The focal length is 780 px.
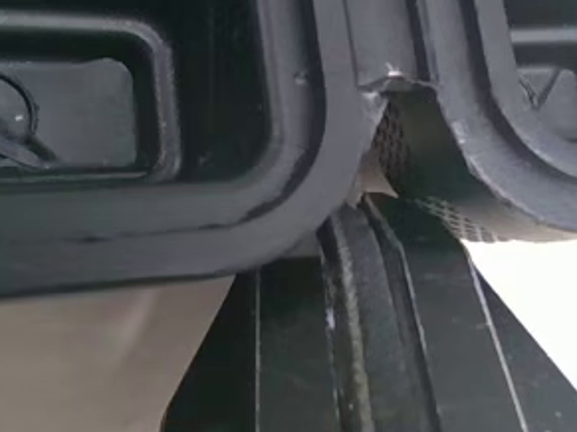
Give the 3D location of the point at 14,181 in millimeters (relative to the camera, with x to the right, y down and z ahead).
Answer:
(-27, -3, 75)

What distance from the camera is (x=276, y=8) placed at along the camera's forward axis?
70 mm

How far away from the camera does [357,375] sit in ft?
0.214

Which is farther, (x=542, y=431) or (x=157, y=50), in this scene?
(x=157, y=50)

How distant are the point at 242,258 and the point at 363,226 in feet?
0.064

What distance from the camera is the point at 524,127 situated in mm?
73

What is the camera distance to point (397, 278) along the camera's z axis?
7.2cm

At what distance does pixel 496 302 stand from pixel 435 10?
1.10 inches

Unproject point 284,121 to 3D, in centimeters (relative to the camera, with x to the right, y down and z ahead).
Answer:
(-0.1, -0.8, 6.7)

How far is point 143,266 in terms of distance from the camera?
0.202 ft

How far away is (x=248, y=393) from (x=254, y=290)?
12 mm

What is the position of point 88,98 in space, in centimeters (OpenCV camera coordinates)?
(-2.1, -1.2, 8.1)

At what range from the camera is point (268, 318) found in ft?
0.229

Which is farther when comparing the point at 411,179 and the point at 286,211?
the point at 411,179

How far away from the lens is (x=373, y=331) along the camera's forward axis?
0.221 ft

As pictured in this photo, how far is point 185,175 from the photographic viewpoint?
0.080 meters

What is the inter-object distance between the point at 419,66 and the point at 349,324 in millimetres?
25

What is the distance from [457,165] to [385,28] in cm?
1.5

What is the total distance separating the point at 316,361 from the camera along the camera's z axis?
0.216 feet
